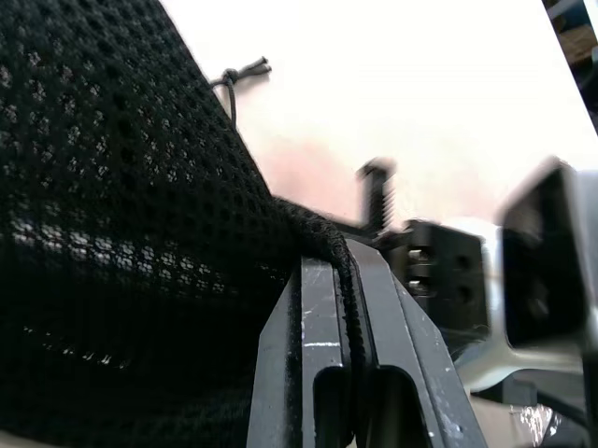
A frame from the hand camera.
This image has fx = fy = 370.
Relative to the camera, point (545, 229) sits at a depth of 93 millimeters.
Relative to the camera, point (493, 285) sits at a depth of 120 millimeters.
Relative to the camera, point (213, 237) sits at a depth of 76 millimeters.
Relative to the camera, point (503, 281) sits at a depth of 116 millimeters.
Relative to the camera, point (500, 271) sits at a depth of 117 millimeters.
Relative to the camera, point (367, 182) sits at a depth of 139 millimeters.
